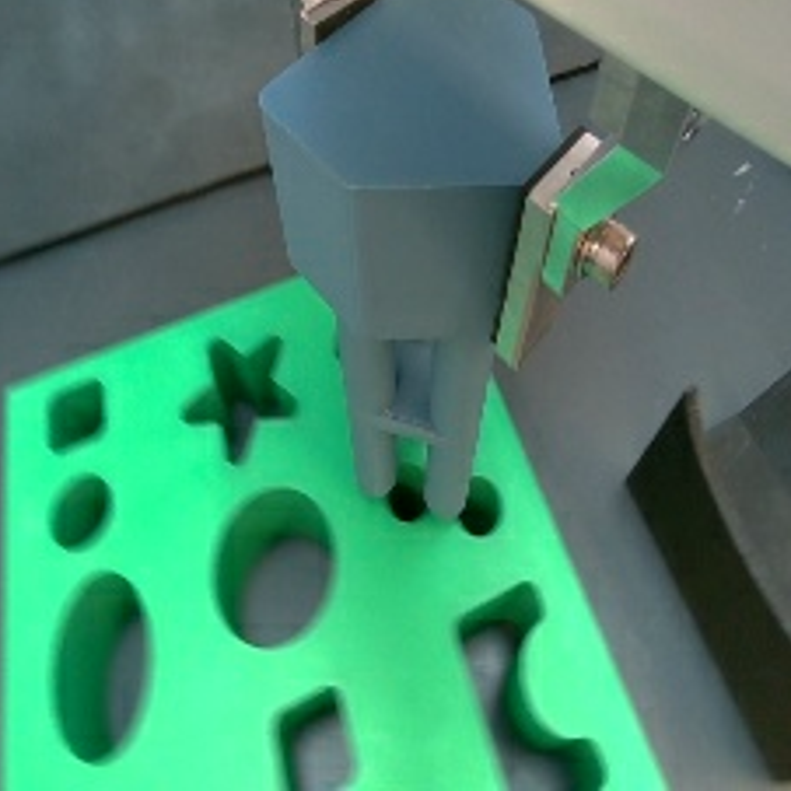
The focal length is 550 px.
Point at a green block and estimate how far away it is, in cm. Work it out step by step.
Location: (134, 495)
Edge pixels: (5, 535), (554, 535)
Span in the image = 554 - 5 = 549 px
Actual span ≈ 24.6 cm
Depth = focal length × actual span / span in the image = 550 × 24.6 / 549 = 24.6 cm
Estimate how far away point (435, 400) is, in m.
0.182
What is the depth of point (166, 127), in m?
0.383
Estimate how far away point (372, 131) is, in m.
0.125
